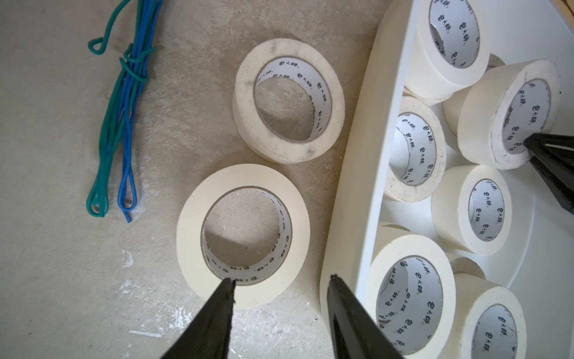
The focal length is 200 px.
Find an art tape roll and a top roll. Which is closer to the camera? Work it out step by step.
Art tape roll: at (264, 279), depth ≈ 17.9 cm
Top roll: at (451, 50), depth ≈ 25.2 cm
Depths: 17.9 < 25.2
Closer to the camera: art tape roll
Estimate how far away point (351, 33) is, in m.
0.26
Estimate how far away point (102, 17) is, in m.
0.18
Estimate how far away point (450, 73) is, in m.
0.21
